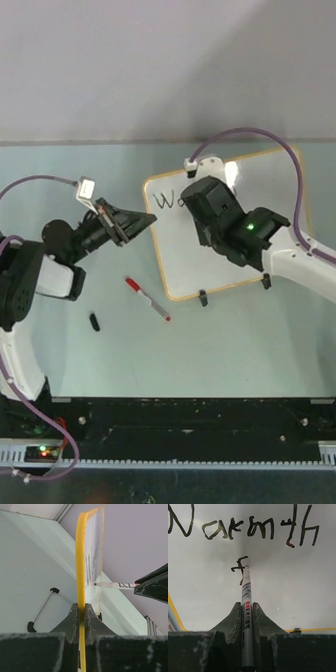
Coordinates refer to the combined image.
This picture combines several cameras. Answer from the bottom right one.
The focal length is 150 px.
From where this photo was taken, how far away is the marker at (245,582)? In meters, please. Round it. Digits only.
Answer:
0.17
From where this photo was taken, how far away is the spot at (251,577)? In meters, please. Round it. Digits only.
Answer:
0.21
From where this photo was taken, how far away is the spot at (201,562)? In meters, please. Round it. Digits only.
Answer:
0.18
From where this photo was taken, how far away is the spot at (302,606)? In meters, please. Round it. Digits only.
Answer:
0.27
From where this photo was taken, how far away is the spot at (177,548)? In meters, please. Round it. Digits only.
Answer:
0.17
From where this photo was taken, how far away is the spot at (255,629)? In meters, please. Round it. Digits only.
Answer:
0.08
